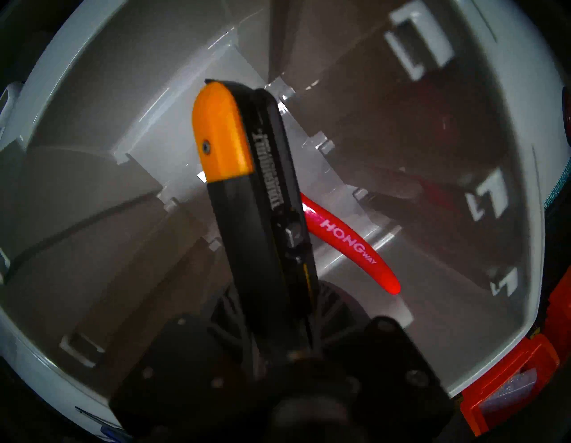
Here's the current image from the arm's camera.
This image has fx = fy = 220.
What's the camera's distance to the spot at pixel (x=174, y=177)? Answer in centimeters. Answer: 15.0 cm
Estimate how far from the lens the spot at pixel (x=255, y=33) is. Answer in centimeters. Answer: 12.1 cm
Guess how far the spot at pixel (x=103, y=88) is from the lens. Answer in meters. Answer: 0.120 m
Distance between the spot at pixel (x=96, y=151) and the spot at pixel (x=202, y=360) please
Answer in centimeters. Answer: 16.4 cm
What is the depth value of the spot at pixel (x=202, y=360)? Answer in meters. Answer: 0.061 m
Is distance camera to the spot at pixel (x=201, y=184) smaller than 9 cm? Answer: No
